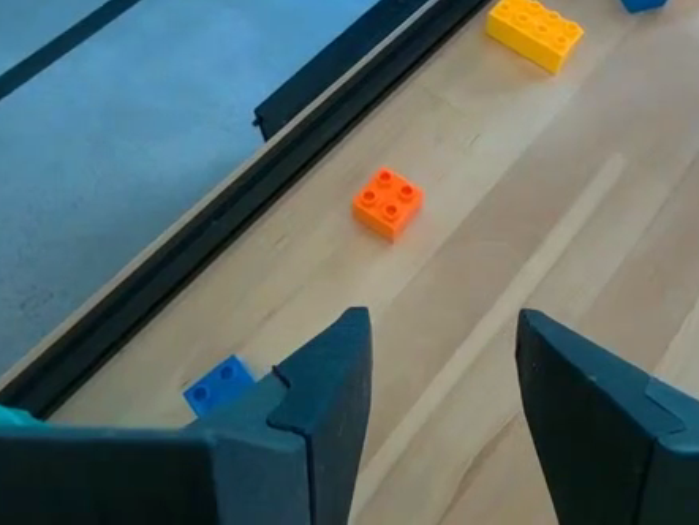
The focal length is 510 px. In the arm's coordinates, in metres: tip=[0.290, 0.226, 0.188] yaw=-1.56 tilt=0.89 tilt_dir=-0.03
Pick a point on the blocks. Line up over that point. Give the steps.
Blocks: at (386, 203)
Going straight down, the gripper lands at: (403, 465)
Gap right in the image ≈ -0.010 m
Gap up in the image ≈ 0.144 m
Image right, in the arm's axes = (cos(yaw), sin(yaw)) = (cos(-1.56), sin(-1.56)) = (0.011, -1.000)
Image up, in the arm's axes = (-sin(yaw), cos(yaw)) = (1.000, 0.011)
Move = gap right × image right + gap up × image up = -0.010 × (0.011, -1.000) + 0.144 × (1.000, 0.011) = (0.144, 0.012) m
Goal = tip + move = (0.290, 0.226) + (0.144, 0.012) = (0.434, 0.238) m
Length of the move = √(0.144² + 0.012²) = 0.144 m
Lined up before moving (within 0.02 m)? 0.144 ≥ 0.02, so no
